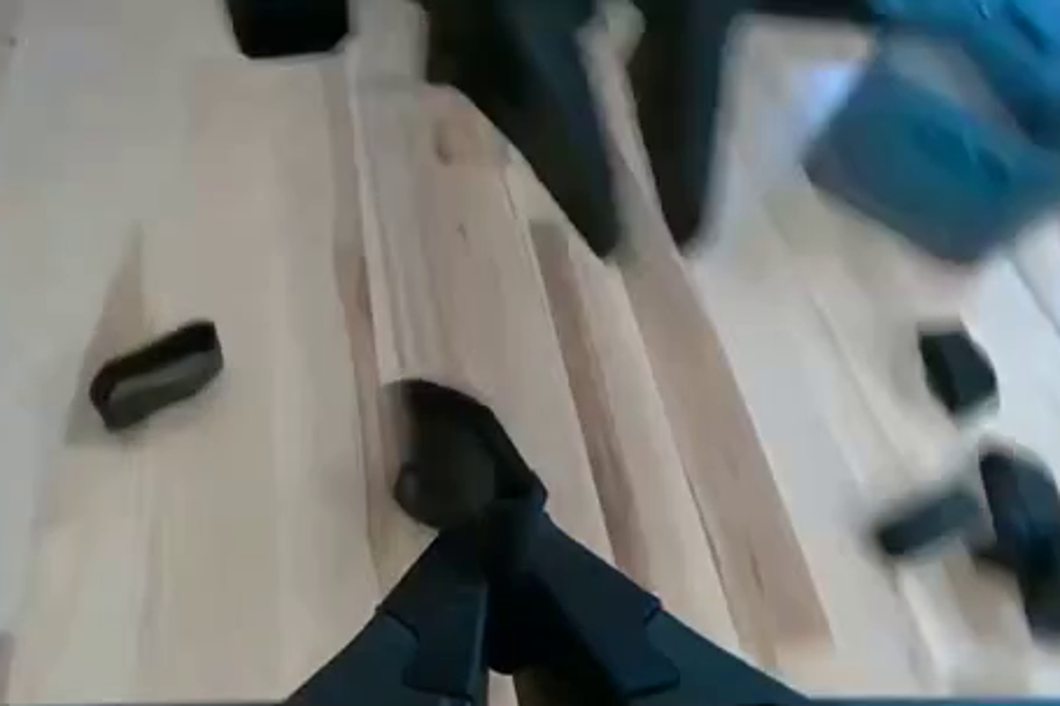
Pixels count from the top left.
**Question:** So how far away from us is the small black block seen at <960, 369> in this picture (cm)?
**Answer:** ~38 centimeters.

**Question:** Guess the length of the small black block seen at <960, 369>. (in cm)
**Answer:** ~4 centimeters.

